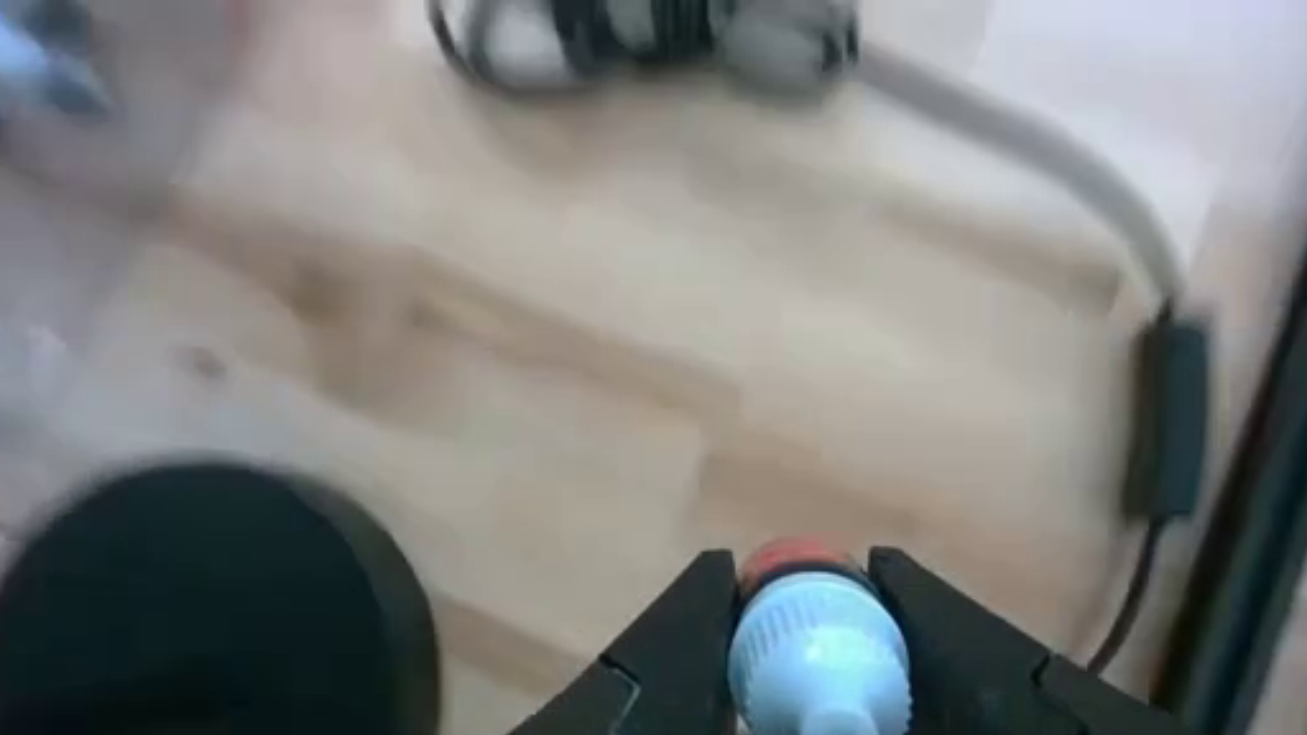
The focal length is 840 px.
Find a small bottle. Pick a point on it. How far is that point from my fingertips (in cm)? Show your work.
Where the fingertips would meet: at (818, 596), depth ≈ 10.9 cm
Small bottle: at (810, 669), depth ≈ 7.2 cm
Ahead = object depth − fingertip depth = 7.2 − 10.9 = -3.7 cm
Right of the fingertips ≈ -0.4 cm
Down from the fingertips ≈ 0.0 cm
Straight-line distance = √(ahead² + right² + down²) = √((-3.7)² + (-0.4)² + 0.0²) = 3.7 cm
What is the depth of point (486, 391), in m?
0.282
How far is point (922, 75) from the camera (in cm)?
27.5
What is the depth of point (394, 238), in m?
0.294
